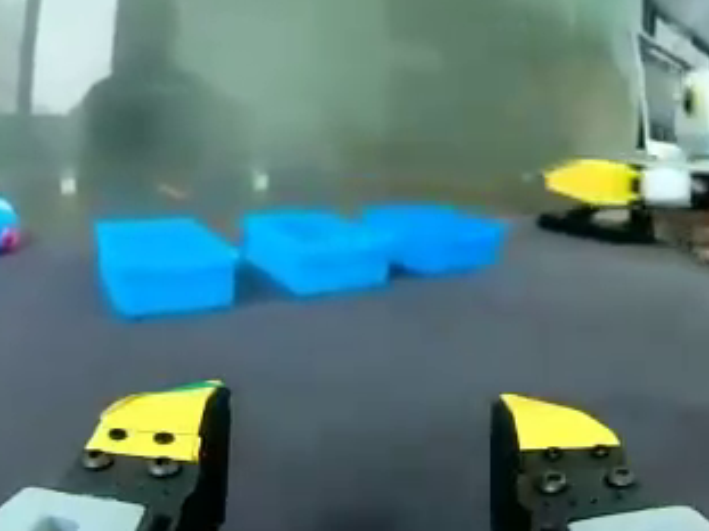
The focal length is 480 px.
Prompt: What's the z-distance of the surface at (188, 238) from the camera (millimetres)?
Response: Looks like 484 mm.

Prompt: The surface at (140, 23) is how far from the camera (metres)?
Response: Around 0.574 m.

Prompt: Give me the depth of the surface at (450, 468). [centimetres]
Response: I'd estimate 25.8 cm.

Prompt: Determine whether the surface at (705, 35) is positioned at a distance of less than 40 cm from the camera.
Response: no

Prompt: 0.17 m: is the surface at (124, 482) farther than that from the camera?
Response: no

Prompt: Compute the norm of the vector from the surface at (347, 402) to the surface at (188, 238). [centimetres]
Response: Somewhere around 25.3 cm.

